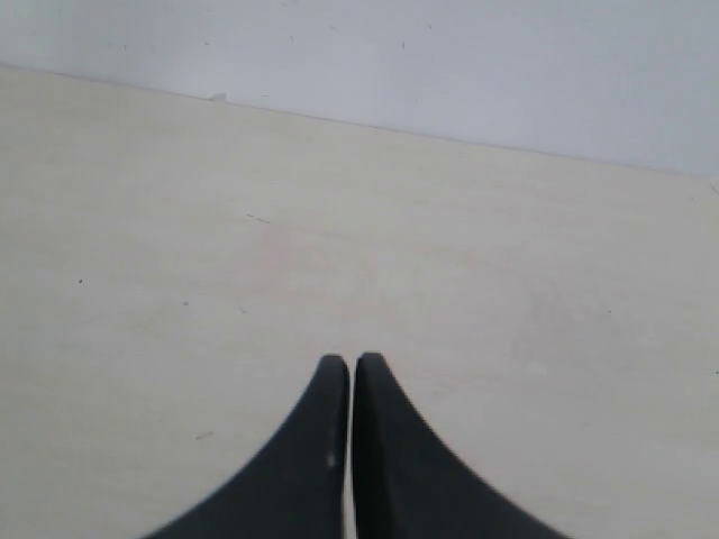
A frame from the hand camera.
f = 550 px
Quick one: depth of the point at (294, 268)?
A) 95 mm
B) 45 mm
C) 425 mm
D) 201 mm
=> C
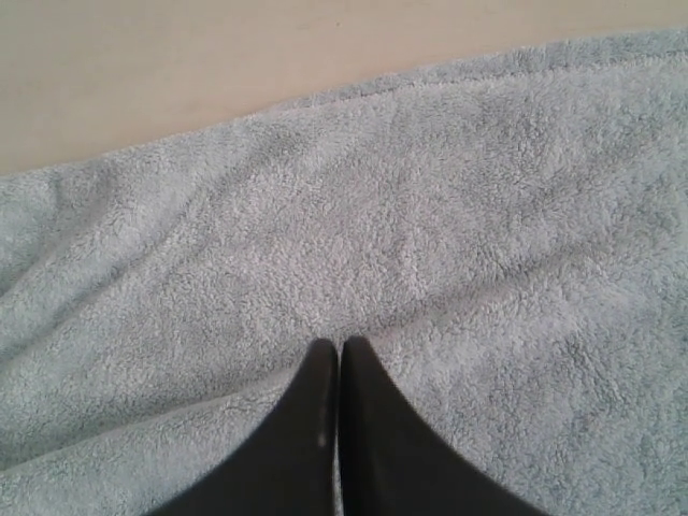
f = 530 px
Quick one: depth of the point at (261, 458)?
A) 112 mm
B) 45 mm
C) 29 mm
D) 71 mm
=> D
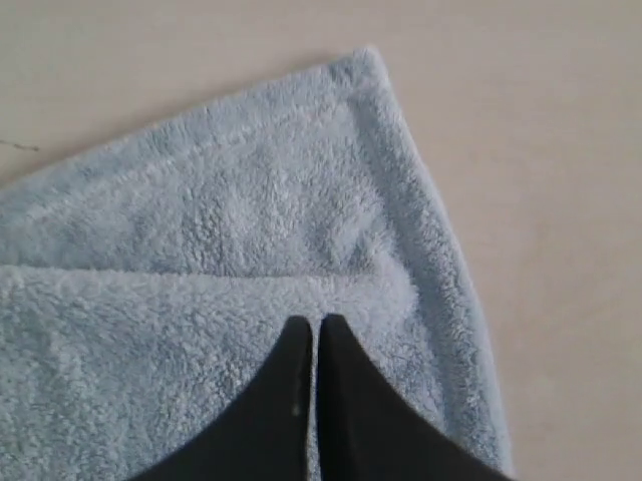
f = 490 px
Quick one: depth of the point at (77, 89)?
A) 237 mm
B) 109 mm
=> A
